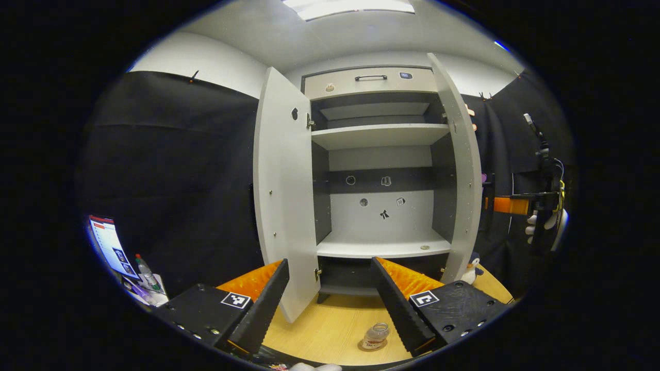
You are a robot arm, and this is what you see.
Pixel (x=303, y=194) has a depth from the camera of 43.2 cm.
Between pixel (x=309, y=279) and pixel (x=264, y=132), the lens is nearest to pixel (x=264, y=132).
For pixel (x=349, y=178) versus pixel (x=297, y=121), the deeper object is pixel (x=349, y=178).
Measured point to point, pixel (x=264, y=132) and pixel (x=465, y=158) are 47.2 cm apart.
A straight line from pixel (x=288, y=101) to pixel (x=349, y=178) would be 45.0 cm long.
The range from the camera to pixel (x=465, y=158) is 32.5 cm.
